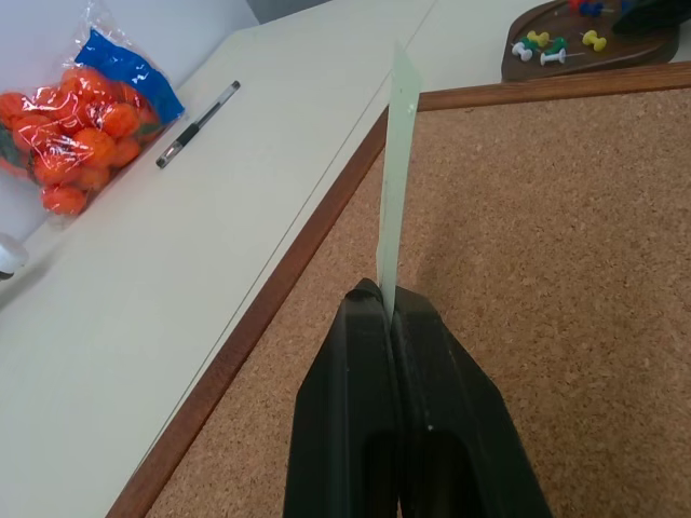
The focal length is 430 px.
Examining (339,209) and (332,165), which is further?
(332,165)

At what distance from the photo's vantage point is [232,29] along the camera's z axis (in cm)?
67.8

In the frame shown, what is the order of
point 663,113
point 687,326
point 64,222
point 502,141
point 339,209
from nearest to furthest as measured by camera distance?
1. point 687,326
2. point 663,113
3. point 502,141
4. point 339,209
5. point 64,222

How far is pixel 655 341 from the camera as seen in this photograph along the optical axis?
0.417 ft

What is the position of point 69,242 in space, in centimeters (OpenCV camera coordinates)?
(-27.6, -2.4, 42.5)

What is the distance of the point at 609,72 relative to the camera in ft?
0.681

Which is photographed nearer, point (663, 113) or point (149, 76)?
point (663, 113)

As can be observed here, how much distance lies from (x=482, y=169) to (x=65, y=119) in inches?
16.95

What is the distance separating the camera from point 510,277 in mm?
163

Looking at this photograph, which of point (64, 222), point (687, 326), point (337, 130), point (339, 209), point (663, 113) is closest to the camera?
point (687, 326)

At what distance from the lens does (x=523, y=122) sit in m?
0.217

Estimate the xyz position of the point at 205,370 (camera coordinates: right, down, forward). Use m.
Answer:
(-0.066, 0.050, 0.203)

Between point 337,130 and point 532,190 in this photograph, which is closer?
point 532,190

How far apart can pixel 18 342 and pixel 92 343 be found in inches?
4.07

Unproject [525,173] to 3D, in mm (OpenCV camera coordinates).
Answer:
(83, -43, 194)

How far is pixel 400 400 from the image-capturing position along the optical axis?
64mm

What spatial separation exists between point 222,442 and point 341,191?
0.476 ft

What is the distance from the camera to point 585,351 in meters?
0.134

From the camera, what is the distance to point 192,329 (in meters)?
0.247

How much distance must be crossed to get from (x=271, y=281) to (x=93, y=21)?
469 mm

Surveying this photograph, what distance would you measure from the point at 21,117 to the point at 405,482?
51.7 centimetres

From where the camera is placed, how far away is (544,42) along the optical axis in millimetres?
254

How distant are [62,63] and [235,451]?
0.516 m
